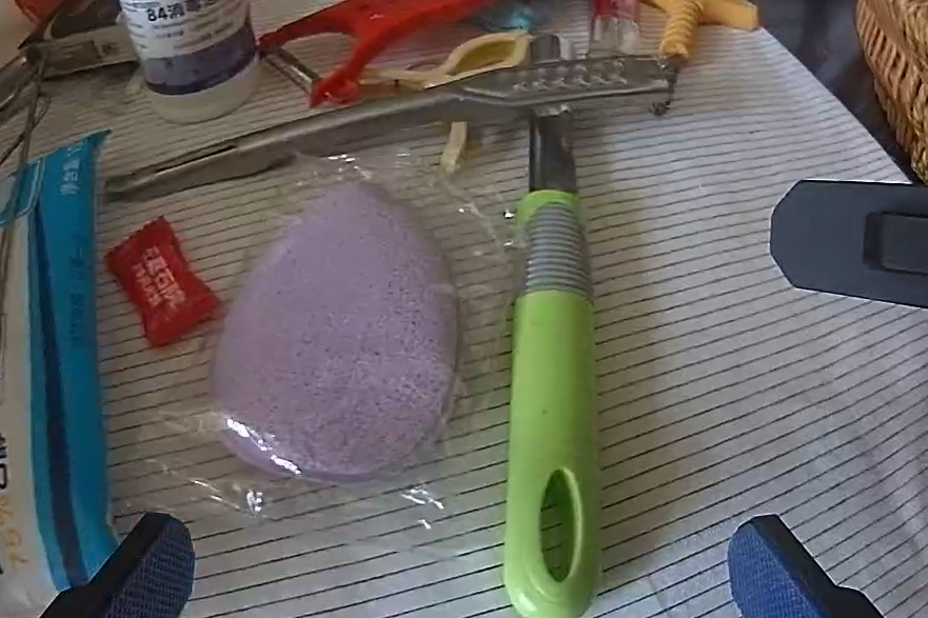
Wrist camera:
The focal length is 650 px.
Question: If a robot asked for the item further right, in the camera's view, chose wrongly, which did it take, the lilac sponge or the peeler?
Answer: the lilac sponge

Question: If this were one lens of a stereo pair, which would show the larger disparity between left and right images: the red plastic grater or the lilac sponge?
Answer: the lilac sponge

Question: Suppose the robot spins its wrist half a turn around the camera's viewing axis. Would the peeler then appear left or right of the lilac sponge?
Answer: left

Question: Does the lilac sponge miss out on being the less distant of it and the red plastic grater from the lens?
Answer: no

